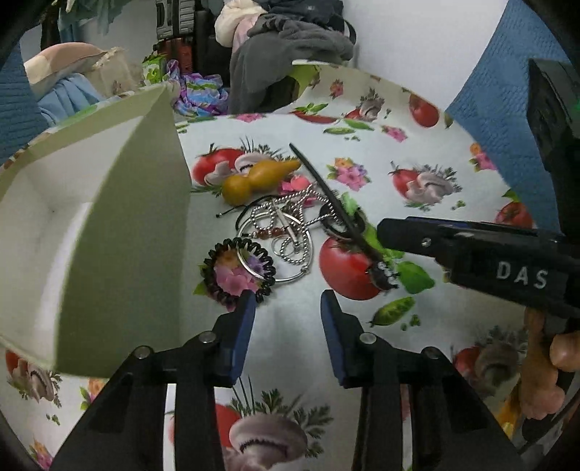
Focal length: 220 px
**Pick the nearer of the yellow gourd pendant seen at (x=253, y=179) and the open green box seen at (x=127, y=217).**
the open green box

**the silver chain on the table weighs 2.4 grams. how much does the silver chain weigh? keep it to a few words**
2.4 grams

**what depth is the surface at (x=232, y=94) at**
approx. 69.2 cm

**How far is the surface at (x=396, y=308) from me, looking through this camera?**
approx. 17.3 cm

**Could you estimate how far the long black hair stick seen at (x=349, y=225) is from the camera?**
approx. 18.7 cm

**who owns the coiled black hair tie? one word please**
unknown

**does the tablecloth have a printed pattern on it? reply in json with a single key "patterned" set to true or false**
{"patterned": true}

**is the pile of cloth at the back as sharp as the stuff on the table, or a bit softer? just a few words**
a bit softer

